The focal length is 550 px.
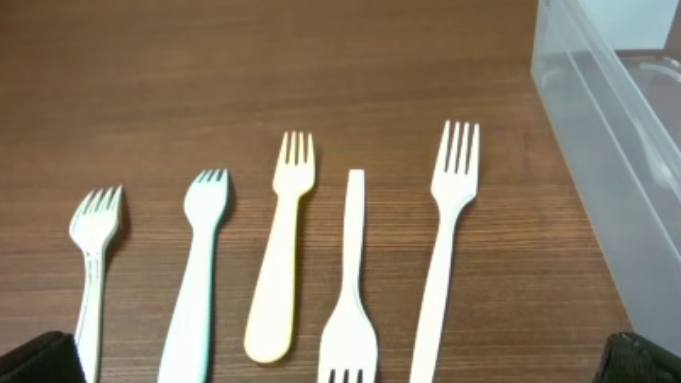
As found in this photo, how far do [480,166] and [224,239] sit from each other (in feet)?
0.540

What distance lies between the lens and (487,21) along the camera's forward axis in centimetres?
48.8

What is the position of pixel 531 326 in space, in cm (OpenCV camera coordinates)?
(9.2, 6.5, 26.7)

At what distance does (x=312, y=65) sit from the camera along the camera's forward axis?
0.456m

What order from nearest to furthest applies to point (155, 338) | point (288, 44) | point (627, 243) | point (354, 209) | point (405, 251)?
point (627, 243)
point (155, 338)
point (405, 251)
point (354, 209)
point (288, 44)

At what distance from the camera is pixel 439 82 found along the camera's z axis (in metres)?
0.422

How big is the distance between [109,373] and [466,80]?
1.021 ft

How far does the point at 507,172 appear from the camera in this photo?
1.130 ft

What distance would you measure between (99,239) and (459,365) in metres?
0.210

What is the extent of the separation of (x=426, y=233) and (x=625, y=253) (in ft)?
0.335

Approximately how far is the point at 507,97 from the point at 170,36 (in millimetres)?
317

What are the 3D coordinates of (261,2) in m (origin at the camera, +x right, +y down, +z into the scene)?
(-0.081, -0.193, 0.553)

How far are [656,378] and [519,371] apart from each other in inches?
7.18

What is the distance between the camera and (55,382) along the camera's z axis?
89mm

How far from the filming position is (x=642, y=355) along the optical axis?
0.084 meters

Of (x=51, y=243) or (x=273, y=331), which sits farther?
(x=51, y=243)

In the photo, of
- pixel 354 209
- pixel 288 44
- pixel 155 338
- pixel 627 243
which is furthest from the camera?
pixel 288 44

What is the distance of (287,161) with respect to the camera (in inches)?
14.41

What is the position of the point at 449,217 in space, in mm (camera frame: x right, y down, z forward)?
(63, 15, 316)

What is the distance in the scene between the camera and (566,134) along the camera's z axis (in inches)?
13.48

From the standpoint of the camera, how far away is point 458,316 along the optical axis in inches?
10.78

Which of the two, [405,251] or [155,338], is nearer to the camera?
[155,338]

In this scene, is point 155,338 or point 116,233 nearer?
point 155,338
